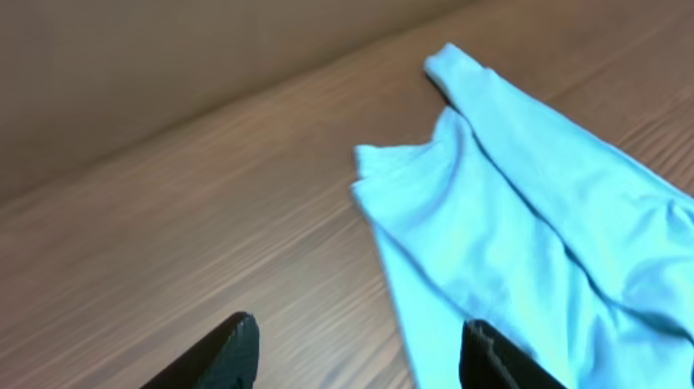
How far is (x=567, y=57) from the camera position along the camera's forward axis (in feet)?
1.662

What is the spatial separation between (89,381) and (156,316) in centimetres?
5.4

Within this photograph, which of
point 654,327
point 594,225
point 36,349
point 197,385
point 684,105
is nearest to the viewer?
point 197,385

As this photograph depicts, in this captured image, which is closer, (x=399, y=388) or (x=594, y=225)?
(x=399, y=388)

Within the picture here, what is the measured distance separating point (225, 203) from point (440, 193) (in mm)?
189

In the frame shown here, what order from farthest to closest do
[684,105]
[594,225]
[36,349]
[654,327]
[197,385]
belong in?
1. [684,105]
2. [594,225]
3. [654,327]
4. [36,349]
5. [197,385]

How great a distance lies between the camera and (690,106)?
0.486 meters

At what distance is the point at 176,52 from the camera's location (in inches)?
13.19

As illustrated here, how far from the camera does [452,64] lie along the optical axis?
464 mm

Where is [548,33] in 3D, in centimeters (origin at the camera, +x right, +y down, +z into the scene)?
(25.4, -20.3, 52.7)

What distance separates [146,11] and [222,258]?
0.606 feet

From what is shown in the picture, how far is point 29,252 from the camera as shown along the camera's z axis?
0.328 meters

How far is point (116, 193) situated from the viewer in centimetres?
35.9

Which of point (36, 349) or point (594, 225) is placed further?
point (594, 225)

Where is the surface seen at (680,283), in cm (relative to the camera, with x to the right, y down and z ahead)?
(28.2, 7.6, 35.4)

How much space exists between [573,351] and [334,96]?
0.310 metres

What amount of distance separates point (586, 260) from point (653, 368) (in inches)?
3.63

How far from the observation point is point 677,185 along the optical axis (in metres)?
0.424

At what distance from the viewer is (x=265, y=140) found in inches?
15.79

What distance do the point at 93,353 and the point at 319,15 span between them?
331 millimetres

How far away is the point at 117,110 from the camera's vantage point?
344mm

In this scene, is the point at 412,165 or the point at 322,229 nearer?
the point at 322,229

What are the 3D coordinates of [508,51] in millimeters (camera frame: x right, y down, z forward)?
(192, -171, 501)
